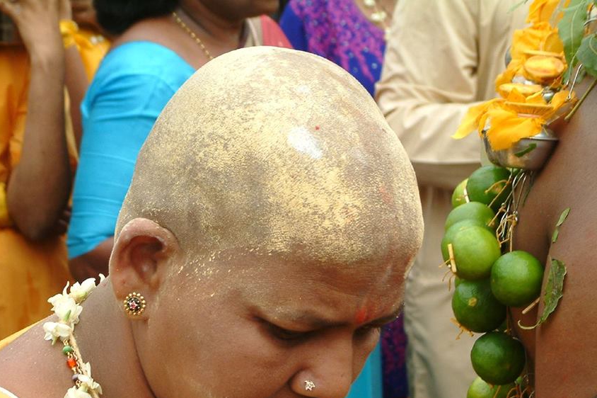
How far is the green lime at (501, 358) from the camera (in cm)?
220.7
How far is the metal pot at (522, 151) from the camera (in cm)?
202.3
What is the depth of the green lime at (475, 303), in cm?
221.9
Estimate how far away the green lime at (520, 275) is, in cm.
202.9
